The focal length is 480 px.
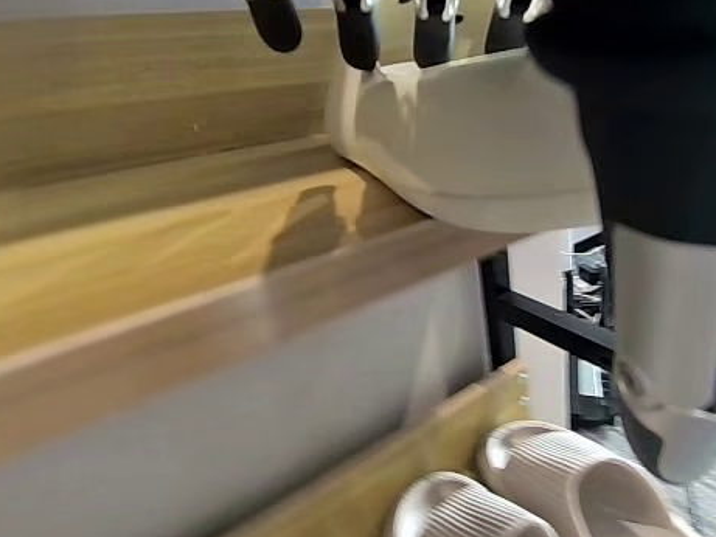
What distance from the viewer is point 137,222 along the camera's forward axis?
0.676ft

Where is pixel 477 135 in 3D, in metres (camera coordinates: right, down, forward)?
(0.041, -0.046, 0.161)

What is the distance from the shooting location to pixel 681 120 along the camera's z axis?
0.183 feet

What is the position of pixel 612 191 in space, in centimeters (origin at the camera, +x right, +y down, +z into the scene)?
(3.9, -1.2, 7.0)

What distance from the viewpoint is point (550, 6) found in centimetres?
6.2

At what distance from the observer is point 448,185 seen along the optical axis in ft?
0.557

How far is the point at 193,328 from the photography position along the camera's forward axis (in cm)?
16.3

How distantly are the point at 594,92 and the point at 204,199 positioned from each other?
19.1 cm

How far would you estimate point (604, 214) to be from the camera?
0.075 m

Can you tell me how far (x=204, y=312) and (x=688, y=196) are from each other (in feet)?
0.463

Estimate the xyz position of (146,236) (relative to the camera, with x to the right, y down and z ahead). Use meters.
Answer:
(-0.079, -0.012, 0.195)

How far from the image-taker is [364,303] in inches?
7.47

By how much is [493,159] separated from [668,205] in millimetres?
99

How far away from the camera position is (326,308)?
0.600ft

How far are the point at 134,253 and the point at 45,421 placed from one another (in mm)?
61

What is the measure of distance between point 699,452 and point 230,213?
0.592 feet

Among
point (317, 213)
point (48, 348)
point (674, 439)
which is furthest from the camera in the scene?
point (317, 213)

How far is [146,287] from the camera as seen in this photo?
16.9 centimetres

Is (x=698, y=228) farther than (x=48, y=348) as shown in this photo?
No

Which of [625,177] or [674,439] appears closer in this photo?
[625,177]

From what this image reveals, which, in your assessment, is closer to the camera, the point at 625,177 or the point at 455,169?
the point at 625,177

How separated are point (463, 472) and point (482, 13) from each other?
1.208 ft

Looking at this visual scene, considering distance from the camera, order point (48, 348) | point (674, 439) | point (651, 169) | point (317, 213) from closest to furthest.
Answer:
point (651, 169)
point (674, 439)
point (48, 348)
point (317, 213)
